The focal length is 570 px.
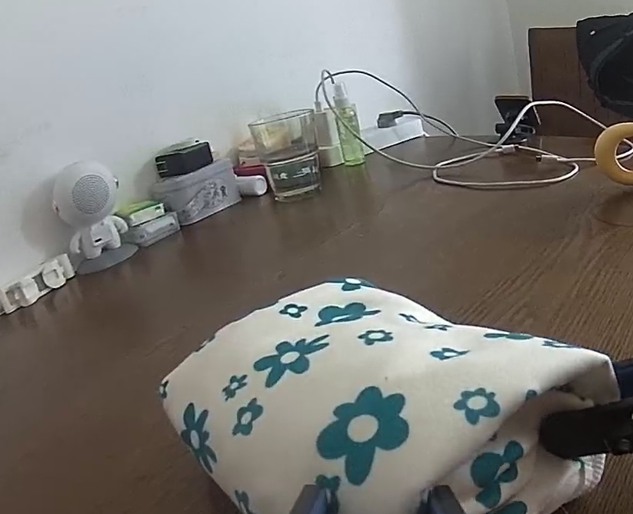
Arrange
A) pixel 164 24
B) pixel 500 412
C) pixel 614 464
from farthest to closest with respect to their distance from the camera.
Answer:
pixel 164 24, pixel 614 464, pixel 500 412

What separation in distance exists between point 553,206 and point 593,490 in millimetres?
375

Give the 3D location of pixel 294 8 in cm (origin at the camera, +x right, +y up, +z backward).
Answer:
(-4.6, 44.2, -94.2)

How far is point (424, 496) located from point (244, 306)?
1.063 feet

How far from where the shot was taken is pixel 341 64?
103.8 centimetres

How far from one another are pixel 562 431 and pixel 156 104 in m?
0.74

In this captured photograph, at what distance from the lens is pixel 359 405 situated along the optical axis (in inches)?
6.81

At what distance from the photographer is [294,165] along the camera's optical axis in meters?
0.73

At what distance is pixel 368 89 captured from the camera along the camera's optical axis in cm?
105.7

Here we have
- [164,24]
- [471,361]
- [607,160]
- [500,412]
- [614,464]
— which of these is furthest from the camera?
[164,24]

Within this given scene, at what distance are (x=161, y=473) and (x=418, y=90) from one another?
108.5cm

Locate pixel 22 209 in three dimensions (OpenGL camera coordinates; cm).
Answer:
(-37.3, 7.5, -66.1)

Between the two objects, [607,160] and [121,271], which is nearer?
[607,160]

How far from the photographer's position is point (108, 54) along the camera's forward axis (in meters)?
0.72

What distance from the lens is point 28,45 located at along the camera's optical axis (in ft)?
2.09

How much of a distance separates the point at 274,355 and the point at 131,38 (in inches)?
26.84

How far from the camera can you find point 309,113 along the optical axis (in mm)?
726

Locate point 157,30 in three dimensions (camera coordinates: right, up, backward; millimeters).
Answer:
(-234, 336, -768)

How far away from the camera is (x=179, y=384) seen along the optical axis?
243 millimetres

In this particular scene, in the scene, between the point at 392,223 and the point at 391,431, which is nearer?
the point at 391,431

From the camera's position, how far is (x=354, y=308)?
23.4cm

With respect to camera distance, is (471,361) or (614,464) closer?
(471,361)

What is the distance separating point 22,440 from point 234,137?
2.074ft
